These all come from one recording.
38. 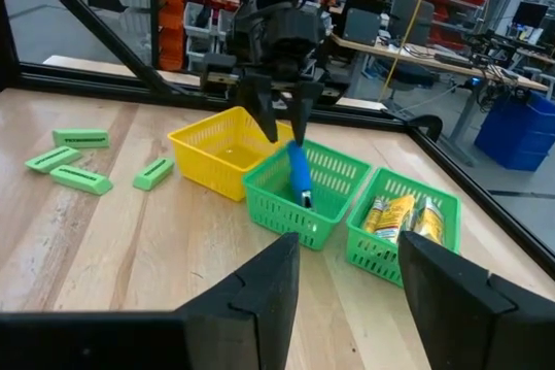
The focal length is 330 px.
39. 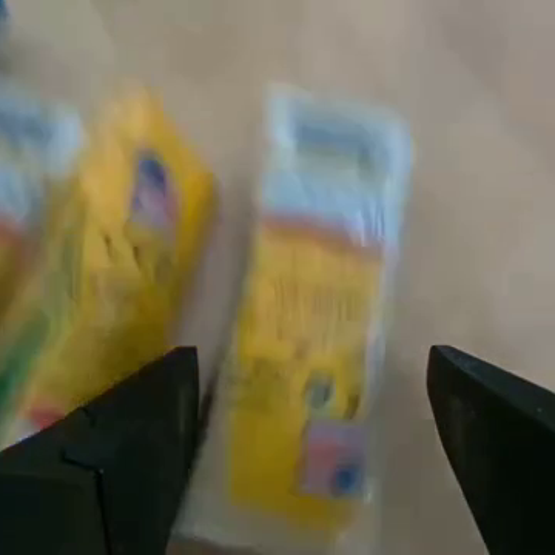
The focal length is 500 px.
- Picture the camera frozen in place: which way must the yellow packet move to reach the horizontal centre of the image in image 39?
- Right
